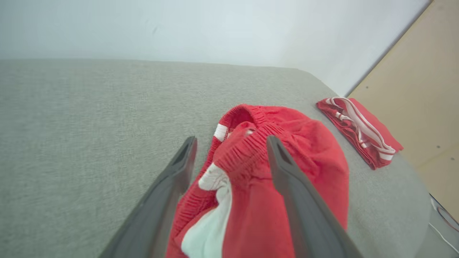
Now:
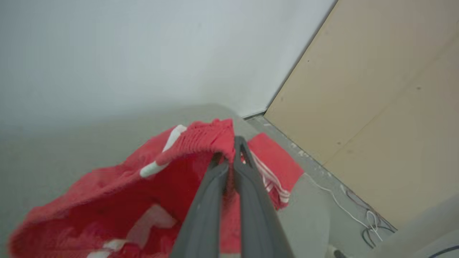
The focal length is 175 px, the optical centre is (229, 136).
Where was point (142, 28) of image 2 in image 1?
out of view
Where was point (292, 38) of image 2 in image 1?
[394, 10]
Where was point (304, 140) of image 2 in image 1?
hidden
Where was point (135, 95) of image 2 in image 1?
[220, 49]
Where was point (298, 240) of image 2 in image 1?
[396, 217]
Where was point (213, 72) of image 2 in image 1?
[297, 37]
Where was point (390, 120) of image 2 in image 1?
out of view
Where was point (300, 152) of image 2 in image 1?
hidden
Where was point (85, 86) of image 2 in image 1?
[182, 29]
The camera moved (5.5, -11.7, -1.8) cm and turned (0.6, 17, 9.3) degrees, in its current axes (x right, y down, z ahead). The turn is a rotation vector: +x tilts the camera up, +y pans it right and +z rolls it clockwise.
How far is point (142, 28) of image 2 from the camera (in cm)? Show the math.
In image 1: out of view, so can't triangulate
Estimated depth ≈ 39.8 cm
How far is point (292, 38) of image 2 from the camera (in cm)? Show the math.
In image 1: (394, 10)
Lens distortion: too large to triangulate
Estimated depth ≈ 87.5 cm
